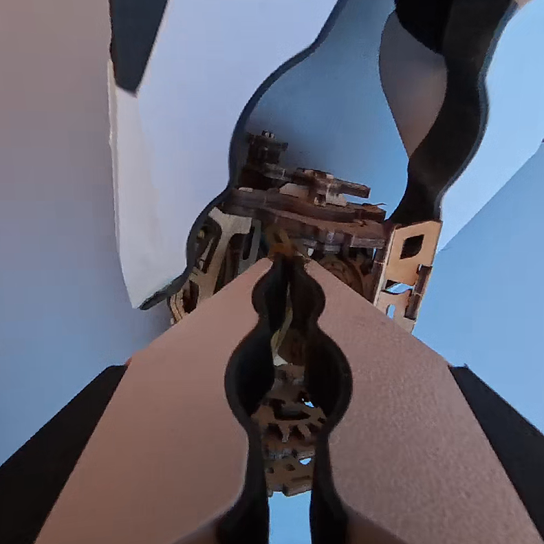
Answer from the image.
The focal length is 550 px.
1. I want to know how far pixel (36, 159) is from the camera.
7.5 in
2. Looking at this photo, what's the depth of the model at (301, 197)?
5.8 in
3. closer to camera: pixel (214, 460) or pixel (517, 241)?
pixel (214, 460)
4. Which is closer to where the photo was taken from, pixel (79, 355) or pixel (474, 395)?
pixel (474, 395)
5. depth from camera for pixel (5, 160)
7.4 in
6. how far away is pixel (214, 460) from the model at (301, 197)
3.4 in
